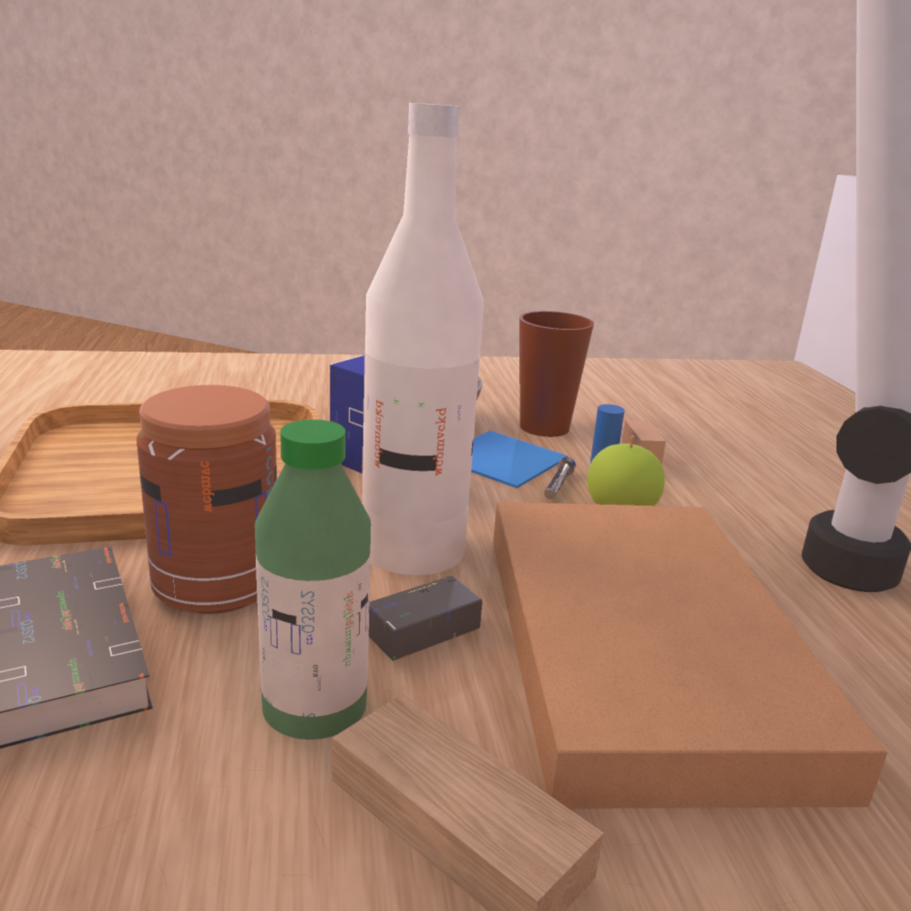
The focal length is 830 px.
For this image, determine the depth of the bolt seen at (559, 476). Tell me briefly.
=> Roughly 71.2 cm from the viewpoint.
Estimate how far from the lens pixel (894, 383) is. Tell me briefly.
=> 54.9 cm.
Please identify which of the bottle seen at (312, 588) and pixel (55, 585) is nearest the camera. Tell me briefly.
=> It's the bottle seen at (312, 588).
Let me know the depth of the block seen at (465, 811). Tell me briefly.
=> Close to 35.5 cm.
For the box seen at (423, 617) and pixel (353, 422), whose distance to the camera is larger? Tell me briefly.
=> Pixel (353, 422) is farther.
What distance separates the block seen at (465, 811) from the bottle seen at (312, 588)? Tell me briefly.
=> Estimated: 12.0 cm.
